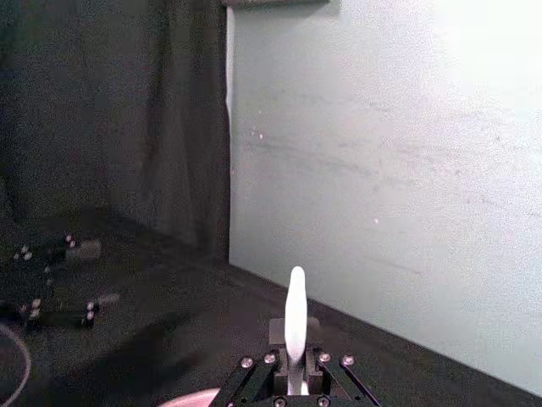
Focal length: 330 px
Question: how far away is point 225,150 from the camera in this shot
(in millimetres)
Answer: ~880 mm

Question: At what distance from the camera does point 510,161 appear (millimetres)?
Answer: ~583 mm

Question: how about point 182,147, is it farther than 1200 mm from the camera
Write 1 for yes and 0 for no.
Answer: 0

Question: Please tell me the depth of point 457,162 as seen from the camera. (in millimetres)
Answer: ~627 mm

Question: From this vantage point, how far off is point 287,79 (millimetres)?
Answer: ~776 mm

